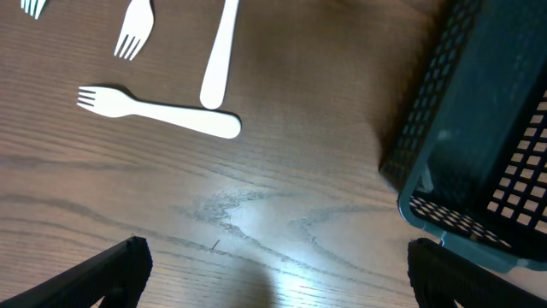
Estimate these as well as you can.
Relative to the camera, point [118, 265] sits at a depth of 8.2 centimeters.
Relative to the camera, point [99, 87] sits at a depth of 26.4 centimeters.
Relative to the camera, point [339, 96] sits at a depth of 26.7 centimeters.
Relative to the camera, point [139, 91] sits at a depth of 26.6 centimeters.
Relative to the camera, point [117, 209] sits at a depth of 28.2 centimeters.
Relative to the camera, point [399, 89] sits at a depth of 26.6 centimeters.
